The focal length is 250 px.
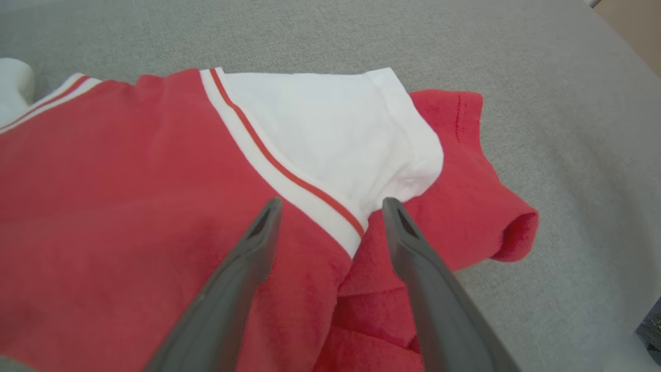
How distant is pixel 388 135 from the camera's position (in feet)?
0.484

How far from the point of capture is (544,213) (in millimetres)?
180

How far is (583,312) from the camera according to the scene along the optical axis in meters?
0.162

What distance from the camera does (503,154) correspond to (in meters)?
0.192

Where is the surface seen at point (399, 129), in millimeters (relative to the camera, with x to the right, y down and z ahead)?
(43, -29, 152)

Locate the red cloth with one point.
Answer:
(104,181)

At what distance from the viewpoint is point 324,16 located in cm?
23.4

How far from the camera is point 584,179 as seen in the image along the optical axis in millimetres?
201

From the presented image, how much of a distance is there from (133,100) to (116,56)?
7.5cm

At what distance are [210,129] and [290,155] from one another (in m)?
0.047

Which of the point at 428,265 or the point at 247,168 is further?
the point at 247,168

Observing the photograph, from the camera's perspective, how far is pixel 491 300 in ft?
0.492

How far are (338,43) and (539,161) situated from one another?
19.3 centimetres

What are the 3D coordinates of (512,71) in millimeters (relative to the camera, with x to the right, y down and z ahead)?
(178, -104, 237)

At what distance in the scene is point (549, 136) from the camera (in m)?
0.210

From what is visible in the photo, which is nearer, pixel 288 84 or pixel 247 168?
pixel 247 168

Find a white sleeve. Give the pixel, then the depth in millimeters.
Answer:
(330, 124), 150 millimeters

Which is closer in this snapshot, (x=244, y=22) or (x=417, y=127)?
(x=417, y=127)

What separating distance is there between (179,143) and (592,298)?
289mm
